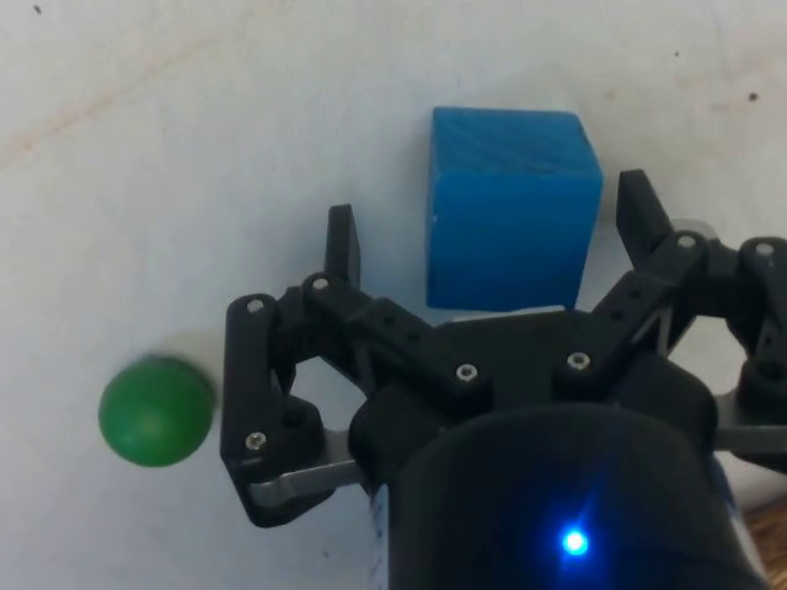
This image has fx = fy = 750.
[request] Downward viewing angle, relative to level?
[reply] 56°.
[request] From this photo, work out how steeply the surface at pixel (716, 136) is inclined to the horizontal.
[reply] 0°.
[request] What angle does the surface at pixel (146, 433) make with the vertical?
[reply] 70°.
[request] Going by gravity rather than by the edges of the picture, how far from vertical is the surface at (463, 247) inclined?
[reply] 88°.
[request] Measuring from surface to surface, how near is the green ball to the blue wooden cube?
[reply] 4.6 inches.
